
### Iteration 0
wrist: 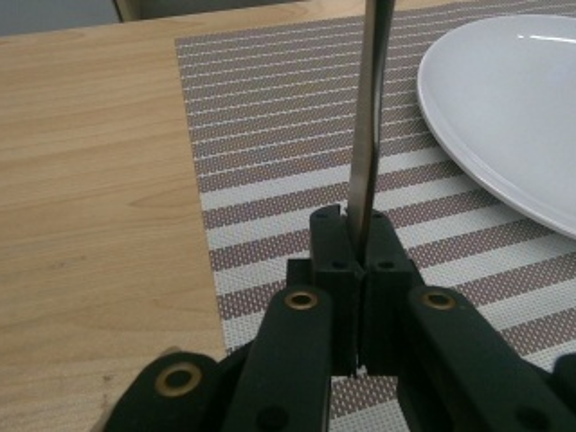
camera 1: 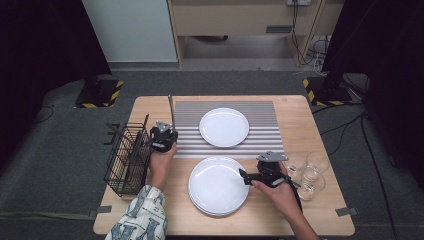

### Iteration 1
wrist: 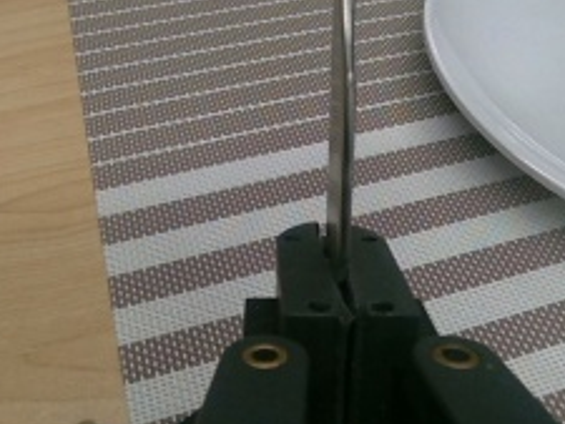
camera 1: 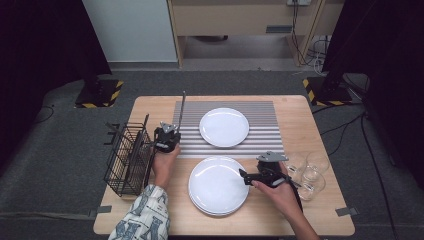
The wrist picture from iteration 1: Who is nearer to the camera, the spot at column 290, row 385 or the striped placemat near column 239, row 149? spot at column 290, row 385
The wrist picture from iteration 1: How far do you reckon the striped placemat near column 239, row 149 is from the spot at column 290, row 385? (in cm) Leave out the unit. 13.2
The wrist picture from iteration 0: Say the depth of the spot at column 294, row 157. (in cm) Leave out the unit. 20.9
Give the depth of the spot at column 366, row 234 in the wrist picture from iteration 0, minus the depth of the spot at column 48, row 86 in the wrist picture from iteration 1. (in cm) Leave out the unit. -12.3
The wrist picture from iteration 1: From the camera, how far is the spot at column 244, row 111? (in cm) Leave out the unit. 20.1
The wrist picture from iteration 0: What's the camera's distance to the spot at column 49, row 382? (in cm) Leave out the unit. 14.3
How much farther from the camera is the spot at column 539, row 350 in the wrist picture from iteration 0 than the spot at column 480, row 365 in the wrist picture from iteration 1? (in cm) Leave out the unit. 7.5
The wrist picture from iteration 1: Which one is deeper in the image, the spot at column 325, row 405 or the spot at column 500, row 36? spot at column 500, row 36
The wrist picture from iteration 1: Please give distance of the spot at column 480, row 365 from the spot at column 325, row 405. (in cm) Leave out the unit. 2.3
